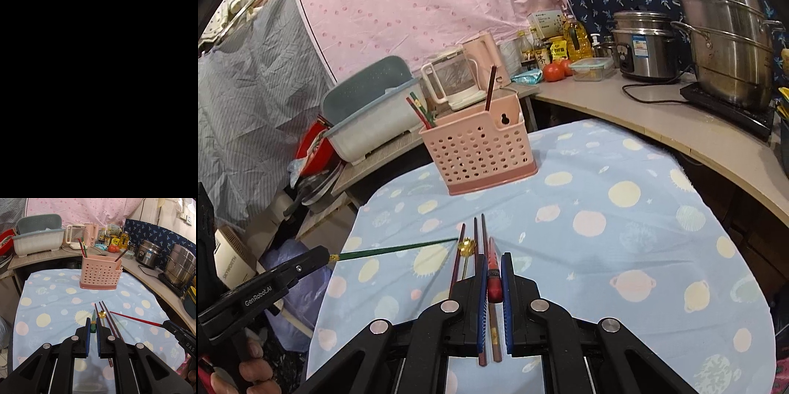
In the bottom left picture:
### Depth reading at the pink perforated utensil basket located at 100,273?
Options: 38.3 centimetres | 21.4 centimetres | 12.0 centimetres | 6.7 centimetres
38.3 centimetres

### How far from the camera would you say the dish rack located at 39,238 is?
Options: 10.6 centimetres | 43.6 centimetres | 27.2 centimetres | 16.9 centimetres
43.6 centimetres

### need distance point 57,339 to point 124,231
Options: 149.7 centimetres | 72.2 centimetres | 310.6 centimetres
149.7 centimetres

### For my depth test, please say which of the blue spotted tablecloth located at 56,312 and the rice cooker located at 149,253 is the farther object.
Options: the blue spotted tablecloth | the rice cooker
the rice cooker

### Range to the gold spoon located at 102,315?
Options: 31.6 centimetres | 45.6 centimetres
31.6 centimetres

